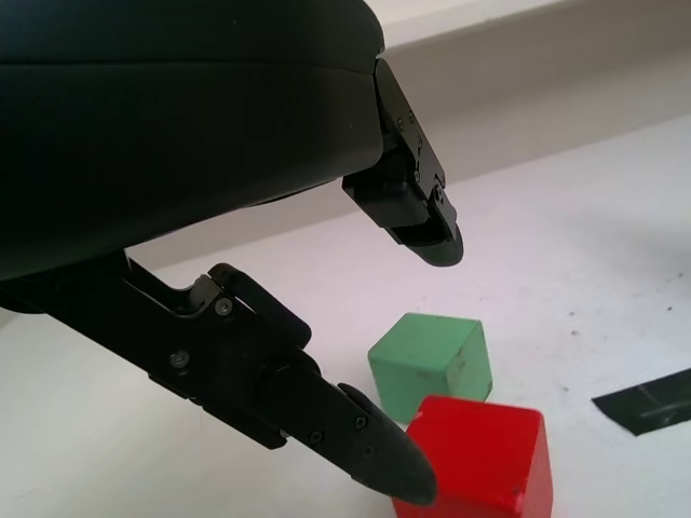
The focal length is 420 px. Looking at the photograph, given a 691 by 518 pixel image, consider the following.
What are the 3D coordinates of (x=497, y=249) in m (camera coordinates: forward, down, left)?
(0.364, -0.004, -0.131)

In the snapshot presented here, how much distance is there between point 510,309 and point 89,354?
0.414m

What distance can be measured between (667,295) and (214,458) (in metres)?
0.301

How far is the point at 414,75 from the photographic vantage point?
24.48 inches

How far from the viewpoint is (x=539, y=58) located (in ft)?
2.009

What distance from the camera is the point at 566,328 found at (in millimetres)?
263

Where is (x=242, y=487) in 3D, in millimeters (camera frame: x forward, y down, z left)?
(236, 130, 57)

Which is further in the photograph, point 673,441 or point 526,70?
point 526,70

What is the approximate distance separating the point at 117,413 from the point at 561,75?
696 millimetres

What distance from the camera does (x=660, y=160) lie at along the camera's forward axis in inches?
15.98

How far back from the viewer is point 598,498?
17.7cm

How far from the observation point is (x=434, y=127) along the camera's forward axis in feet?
2.097

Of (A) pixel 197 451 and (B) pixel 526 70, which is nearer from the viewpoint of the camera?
(A) pixel 197 451

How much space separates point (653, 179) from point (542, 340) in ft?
0.768

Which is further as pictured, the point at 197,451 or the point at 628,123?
the point at 628,123

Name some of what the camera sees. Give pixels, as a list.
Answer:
- green block (429, 362)
- red block (479, 459)

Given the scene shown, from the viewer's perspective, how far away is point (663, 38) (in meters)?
0.600

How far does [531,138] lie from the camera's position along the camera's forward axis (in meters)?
0.629
